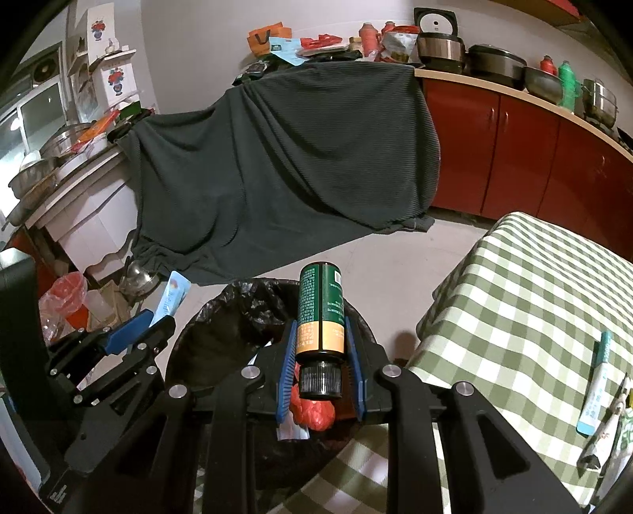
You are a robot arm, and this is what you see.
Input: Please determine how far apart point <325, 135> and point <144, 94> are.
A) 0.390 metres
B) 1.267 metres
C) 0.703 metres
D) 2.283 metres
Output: D
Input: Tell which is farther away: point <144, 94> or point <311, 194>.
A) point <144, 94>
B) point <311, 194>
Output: A
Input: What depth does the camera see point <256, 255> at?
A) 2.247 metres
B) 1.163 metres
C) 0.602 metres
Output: B
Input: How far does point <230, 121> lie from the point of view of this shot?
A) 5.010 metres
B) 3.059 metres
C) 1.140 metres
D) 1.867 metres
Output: C
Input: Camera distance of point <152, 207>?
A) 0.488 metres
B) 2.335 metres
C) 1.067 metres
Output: C
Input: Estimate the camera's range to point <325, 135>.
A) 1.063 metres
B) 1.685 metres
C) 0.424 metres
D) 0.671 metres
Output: A
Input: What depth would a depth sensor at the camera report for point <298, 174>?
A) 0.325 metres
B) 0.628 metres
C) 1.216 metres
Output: C
